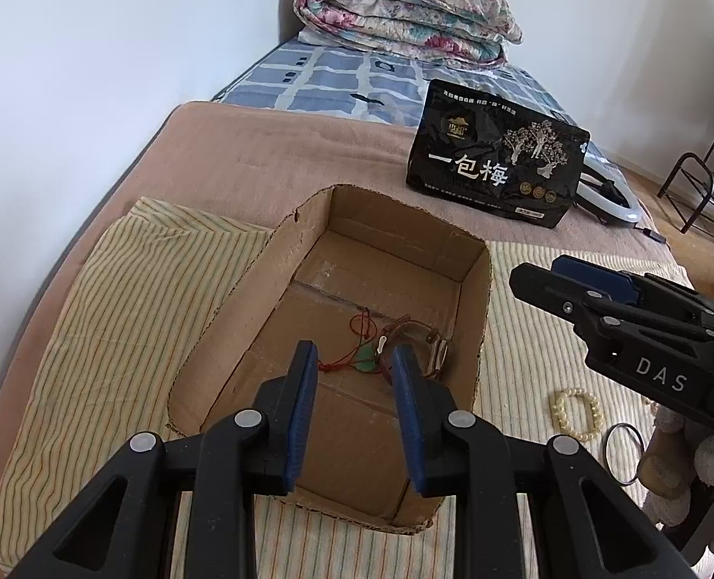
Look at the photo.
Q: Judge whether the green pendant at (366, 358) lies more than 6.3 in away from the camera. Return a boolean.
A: True
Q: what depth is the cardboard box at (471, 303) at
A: Around 11.7 in.
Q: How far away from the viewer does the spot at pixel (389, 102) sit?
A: Around 25.5 in.
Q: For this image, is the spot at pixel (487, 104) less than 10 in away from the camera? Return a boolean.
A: False
